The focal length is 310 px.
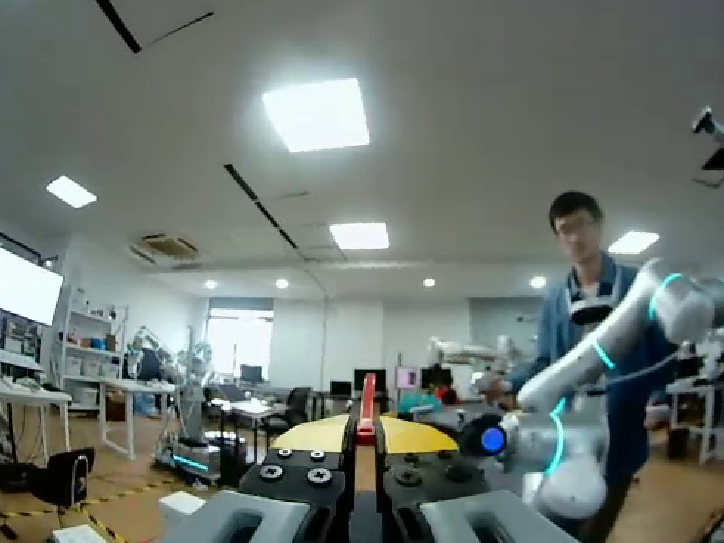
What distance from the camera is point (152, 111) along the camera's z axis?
1.587m

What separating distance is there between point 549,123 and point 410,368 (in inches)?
158.86

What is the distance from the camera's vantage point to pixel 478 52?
130.0 centimetres

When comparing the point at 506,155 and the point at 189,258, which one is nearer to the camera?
the point at 506,155

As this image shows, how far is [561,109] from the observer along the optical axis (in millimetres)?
1565

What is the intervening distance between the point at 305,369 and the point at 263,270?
1840mm

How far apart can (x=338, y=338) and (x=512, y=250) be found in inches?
119.79

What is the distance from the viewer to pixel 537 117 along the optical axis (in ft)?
5.504

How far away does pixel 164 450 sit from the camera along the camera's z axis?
214.0 cm

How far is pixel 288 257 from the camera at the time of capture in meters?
4.131

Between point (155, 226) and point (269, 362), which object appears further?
point (269, 362)

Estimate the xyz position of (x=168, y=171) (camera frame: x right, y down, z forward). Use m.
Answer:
(-1.685, -0.883, 2.254)

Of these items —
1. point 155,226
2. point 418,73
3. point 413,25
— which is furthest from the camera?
point 155,226

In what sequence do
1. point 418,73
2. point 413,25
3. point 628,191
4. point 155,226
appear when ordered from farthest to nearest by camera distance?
point 155,226 → point 628,191 → point 418,73 → point 413,25

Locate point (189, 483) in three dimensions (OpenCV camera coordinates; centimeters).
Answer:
(-145.4, 173.5, 185.6)

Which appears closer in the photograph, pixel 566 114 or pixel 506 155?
pixel 566 114

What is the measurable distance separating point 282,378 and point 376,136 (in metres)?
4.252

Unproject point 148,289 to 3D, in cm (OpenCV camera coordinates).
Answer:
(-376.8, 28.5, 456.9)

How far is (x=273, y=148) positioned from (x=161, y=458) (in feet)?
9.341

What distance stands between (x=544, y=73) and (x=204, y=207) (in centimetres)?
311.1

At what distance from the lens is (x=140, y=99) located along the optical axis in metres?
1.455

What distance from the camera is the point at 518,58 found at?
1278mm

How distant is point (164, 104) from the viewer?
61.20 inches
